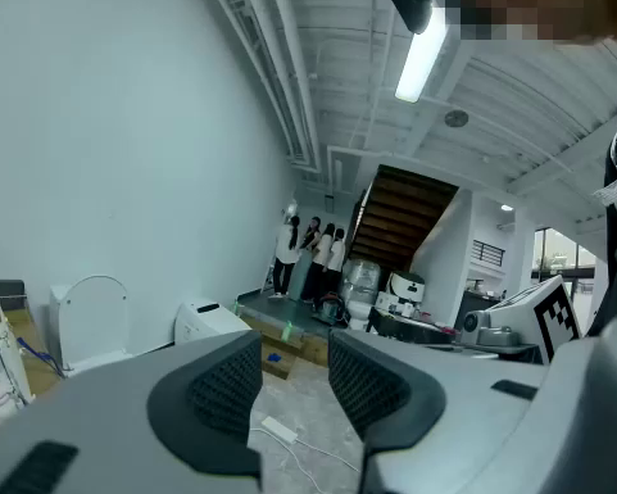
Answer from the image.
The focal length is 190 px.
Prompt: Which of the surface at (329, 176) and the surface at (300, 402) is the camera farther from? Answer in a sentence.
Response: The more distant is the surface at (329, 176).

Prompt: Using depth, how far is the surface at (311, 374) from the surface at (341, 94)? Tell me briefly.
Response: Approximately 3.09 m.

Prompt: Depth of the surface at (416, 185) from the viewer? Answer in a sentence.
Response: I'd say 2.81 m.

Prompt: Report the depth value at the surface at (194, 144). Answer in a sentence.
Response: I'd say 1.11 m.

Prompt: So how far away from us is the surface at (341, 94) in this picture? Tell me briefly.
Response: 1.78 m, roughly.

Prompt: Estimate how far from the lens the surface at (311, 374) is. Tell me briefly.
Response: Around 1.94 m.

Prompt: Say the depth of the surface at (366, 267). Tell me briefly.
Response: Close to 3.19 m.

